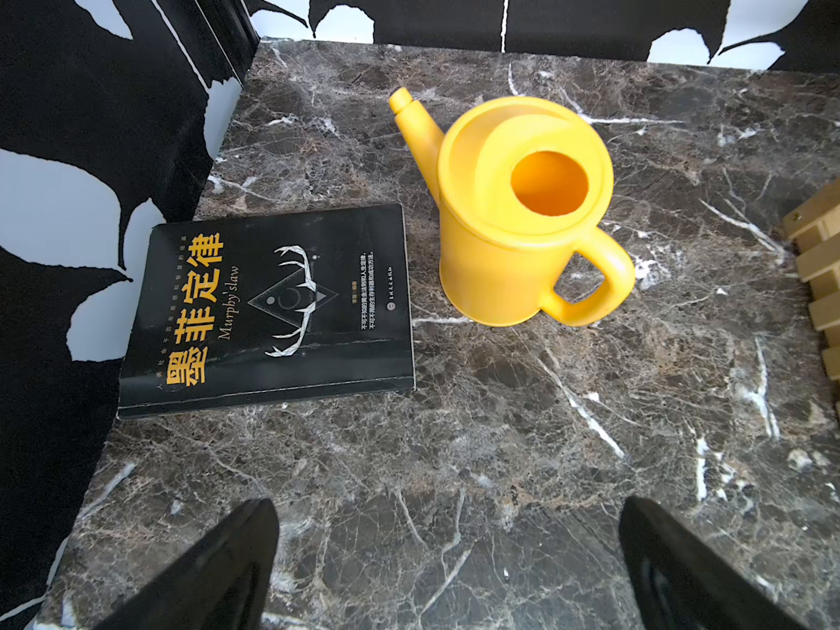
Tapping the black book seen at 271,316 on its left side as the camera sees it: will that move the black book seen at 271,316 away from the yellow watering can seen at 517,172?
no
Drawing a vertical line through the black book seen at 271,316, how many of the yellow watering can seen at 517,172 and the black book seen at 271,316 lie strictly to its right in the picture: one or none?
one
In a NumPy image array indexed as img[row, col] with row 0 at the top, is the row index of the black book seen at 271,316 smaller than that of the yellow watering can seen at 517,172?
no
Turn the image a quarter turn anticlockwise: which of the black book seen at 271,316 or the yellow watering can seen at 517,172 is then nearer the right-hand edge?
the black book
